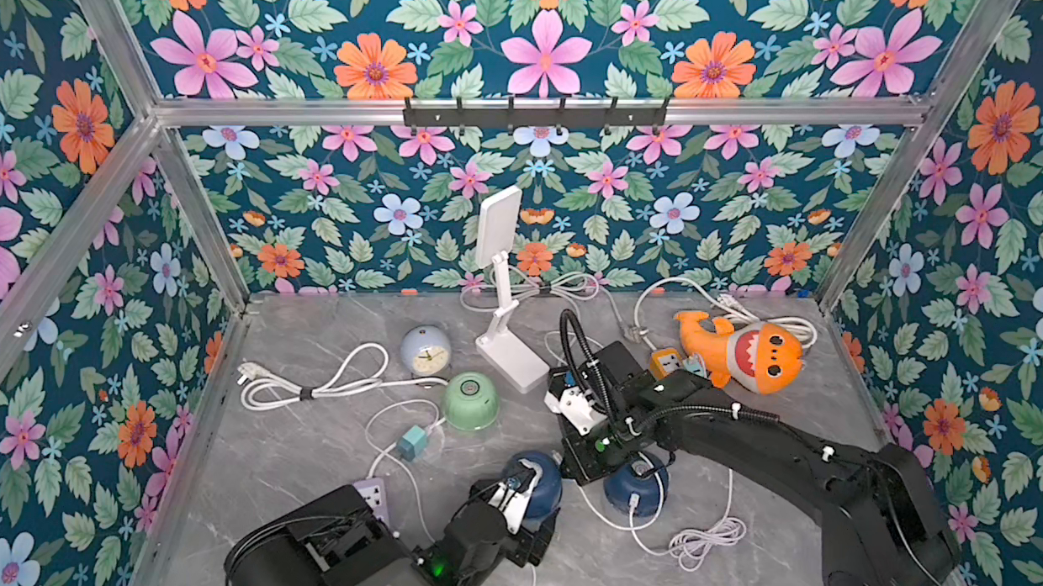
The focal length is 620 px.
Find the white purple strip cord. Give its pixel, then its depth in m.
(363, 368), 1.116 m
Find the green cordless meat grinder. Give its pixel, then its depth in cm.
(471, 399), 94.5 cm
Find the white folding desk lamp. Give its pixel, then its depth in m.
(498, 217), 0.867 m
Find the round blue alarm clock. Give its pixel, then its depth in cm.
(426, 350), 104.2 cm
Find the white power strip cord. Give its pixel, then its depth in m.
(731, 307), 1.179 m
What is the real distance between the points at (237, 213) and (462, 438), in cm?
57.6
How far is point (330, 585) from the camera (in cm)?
48.3
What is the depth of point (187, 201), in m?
1.055
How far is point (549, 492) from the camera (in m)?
0.831
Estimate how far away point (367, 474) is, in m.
0.971
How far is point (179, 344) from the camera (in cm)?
107.1
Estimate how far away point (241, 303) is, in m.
1.244
